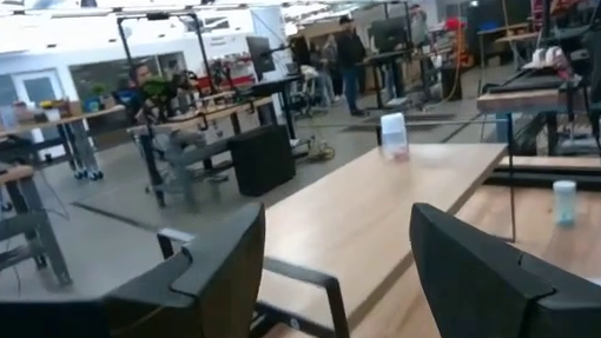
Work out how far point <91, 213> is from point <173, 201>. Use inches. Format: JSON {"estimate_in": 37.1}
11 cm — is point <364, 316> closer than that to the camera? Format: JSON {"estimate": false}
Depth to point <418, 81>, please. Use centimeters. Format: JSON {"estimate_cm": 472.7}
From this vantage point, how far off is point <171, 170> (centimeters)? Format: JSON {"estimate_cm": 368.3}
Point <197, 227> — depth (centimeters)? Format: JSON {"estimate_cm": 303.8}
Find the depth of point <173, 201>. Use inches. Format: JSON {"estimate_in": 150.2}
